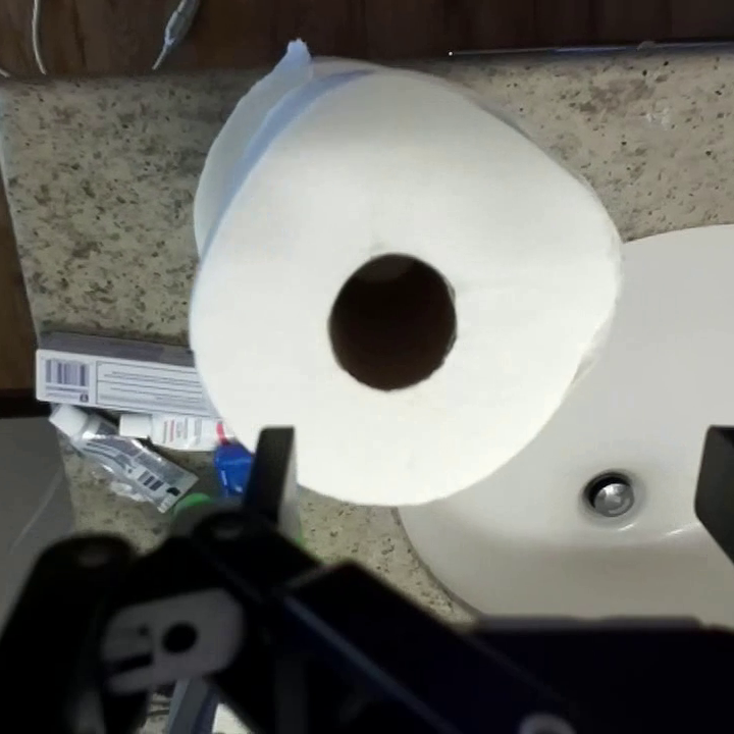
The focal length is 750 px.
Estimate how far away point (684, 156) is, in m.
0.434
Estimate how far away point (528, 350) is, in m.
0.231
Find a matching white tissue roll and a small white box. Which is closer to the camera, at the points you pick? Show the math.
Matching white tissue roll: at (446, 283), depth ≈ 22.1 cm
Small white box: at (124, 375), depth ≈ 44.5 cm
Comparison: 22.1 < 44.5
Answer: matching white tissue roll
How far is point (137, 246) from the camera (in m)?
0.444
